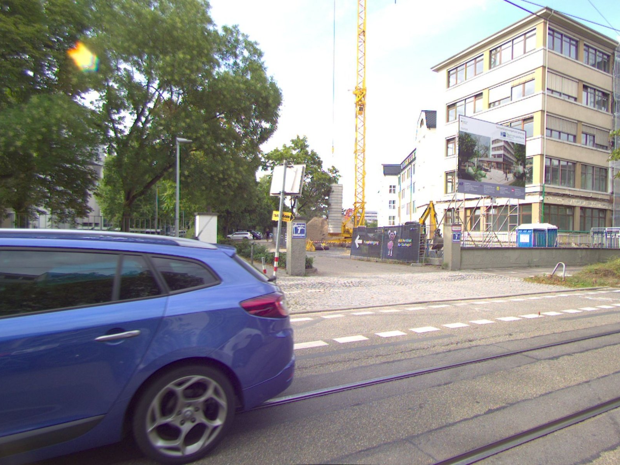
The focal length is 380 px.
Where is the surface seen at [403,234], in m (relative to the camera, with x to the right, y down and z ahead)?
(4.86, 0.08, 19.54)

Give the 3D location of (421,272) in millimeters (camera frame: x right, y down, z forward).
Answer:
(4257, 1462, 14280)

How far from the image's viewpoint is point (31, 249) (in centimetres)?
263

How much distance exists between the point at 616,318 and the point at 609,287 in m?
6.28

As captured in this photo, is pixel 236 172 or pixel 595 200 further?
pixel 595 200

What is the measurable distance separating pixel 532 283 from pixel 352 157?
101ft

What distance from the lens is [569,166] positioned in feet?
118

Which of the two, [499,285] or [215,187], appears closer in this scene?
[499,285]

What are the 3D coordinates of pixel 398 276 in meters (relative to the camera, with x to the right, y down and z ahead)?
(3.11, 1.49, 13.21)

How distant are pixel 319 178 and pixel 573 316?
3374cm

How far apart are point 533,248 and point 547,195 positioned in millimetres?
18585

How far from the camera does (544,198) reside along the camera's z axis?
33720 millimetres

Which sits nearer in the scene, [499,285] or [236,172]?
[499,285]

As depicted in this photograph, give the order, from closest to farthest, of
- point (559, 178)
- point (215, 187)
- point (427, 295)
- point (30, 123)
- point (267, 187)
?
point (267, 187) < point (427, 295) < point (30, 123) < point (215, 187) < point (559, 178)

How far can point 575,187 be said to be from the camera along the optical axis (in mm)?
35848

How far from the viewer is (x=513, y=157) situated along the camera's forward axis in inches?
753

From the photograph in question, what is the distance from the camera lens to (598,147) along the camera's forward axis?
37.6 metres

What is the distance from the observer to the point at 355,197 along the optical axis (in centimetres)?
4217

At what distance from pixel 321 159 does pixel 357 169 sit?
4.73m

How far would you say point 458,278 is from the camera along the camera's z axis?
13338 mm

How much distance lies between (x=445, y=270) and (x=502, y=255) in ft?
16.3

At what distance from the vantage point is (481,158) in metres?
18.0

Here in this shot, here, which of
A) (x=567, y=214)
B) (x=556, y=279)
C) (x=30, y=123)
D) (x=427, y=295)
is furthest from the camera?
(x=567, y=214)
